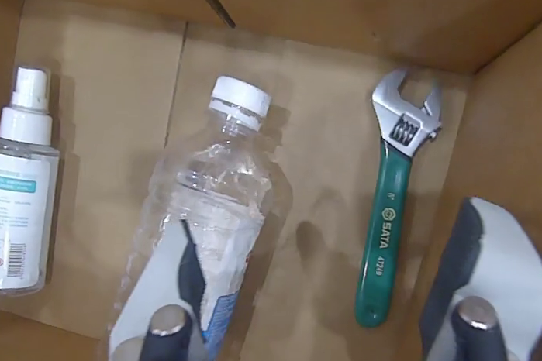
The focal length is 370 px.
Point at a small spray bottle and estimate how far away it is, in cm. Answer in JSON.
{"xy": [19, 159], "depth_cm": 21.4}
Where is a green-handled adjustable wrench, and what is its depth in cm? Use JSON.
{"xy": [405, 127], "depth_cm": 21.1}
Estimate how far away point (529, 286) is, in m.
0.084
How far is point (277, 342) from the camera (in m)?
0.244
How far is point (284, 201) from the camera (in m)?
0.230
